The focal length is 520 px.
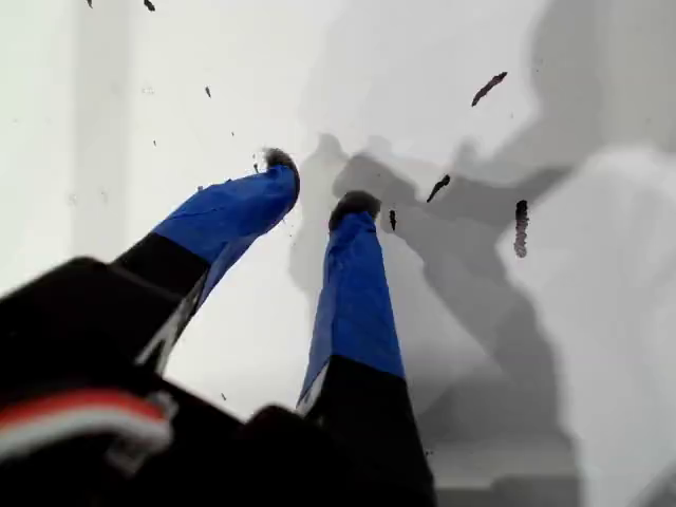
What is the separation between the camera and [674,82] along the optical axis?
12.1 cm

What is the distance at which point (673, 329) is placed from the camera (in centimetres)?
14.2
